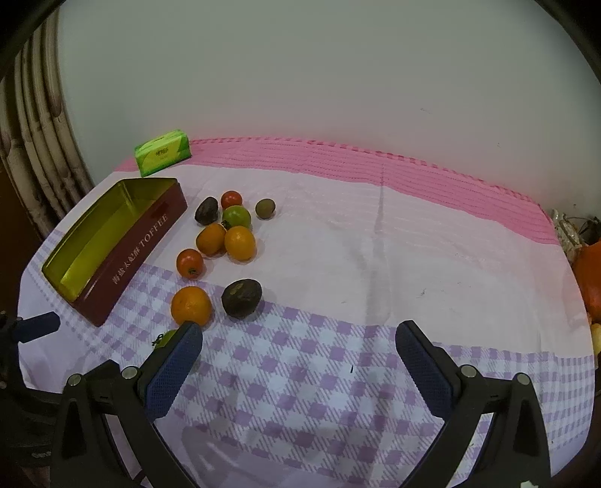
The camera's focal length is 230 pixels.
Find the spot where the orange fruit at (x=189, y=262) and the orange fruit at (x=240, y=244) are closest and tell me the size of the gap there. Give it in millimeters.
28
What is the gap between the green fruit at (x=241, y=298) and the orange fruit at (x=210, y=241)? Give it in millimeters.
57
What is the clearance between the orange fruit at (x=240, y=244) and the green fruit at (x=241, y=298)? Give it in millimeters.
39
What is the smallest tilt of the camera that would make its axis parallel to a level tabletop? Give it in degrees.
46
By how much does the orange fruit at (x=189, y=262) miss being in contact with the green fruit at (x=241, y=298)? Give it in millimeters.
45
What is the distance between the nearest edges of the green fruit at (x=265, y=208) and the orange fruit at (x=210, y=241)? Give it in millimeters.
55
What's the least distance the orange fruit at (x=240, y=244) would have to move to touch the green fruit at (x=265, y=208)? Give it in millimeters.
48
